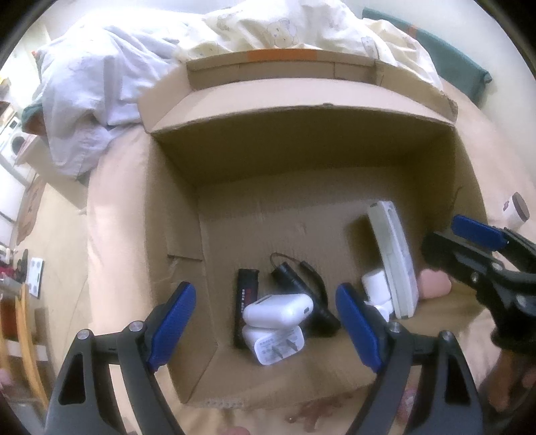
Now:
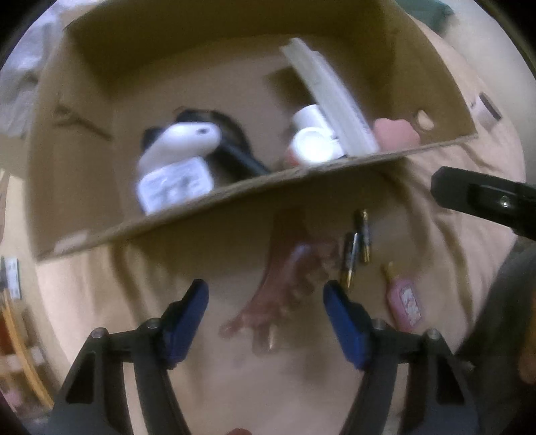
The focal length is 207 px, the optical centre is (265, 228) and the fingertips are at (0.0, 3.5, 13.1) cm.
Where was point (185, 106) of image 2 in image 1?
[276, 253]
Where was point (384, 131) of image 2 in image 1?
[426, 281]
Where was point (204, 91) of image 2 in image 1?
[292, 236]
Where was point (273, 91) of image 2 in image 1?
[350, 244]
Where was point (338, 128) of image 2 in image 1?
[393, 291]
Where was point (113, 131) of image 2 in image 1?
[203, 249]
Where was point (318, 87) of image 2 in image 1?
[389, 257]
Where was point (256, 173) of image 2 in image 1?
[334, 329]
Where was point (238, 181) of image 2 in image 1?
[322, 339]
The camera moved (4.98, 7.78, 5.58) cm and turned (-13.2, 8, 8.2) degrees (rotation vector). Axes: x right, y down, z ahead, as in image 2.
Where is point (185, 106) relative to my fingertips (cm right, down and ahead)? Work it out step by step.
In image 1: (276, 253)
Lens distortion: too large to triangulate
Estimated depth ≈ 14.4 cm
Right of the camera ≈ -6.8 cm
Down from the camera ≈ -10.4 cm
From the fingertips = (right, down, depth) - fingertips = (-6.8, -10.4, 14.4) - (0.0, 3.5, 13.1) = (-6.8, -13.9, 1.3) cm
Between the fingers? no
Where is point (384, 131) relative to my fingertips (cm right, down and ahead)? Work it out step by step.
In image 1: (426, 281)
Lens distortion: too large to triangulate
Estimated depth ≈ 14.7 cm
Right of the camera ≈ 10.5 cm
Down from the camera ≈ -8.6 cm
From the fingertips = (right, down, depth) - fingertips = (10.5, -8.6, 14.7) - (0.0, 3.5, 13.1) = (10.5, -12.1, 1.6) cm
Between the fingers? no
